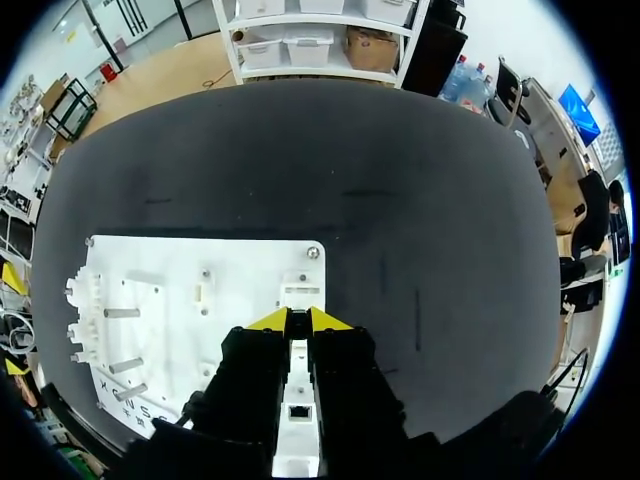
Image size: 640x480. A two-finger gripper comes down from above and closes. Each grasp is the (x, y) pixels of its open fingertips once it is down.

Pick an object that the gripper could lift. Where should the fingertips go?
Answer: [[188, 290], [223, 299]]

